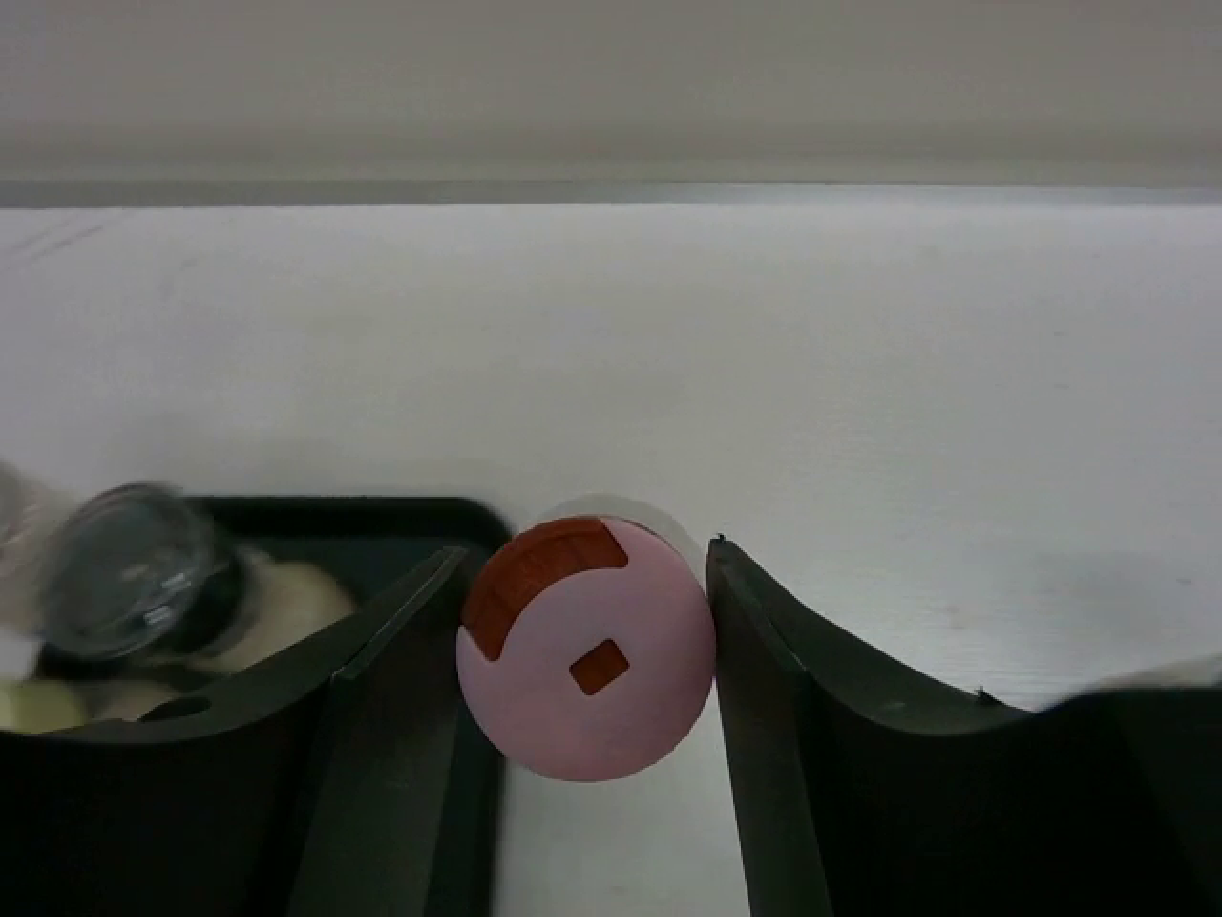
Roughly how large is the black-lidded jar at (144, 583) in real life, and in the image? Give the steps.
Actual size ≈ 6.3 cm
Endpoints: (128, 486), (158, 658)
Apparent size = √((158 - 128)² + (658 - 486)²) = 175 px
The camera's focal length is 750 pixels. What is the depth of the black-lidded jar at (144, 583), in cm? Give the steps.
Distance = focal length · actual size / apparent size = 750 · 6.3 / 175 = 27.0 cm
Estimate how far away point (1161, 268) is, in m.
0.407
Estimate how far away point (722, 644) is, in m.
0.121
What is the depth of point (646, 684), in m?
0.124
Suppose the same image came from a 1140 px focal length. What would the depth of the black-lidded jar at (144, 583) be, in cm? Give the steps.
Distance = focal length · actual size / apparent size = 1140 · 6.3 / 175 = 41.0 cm
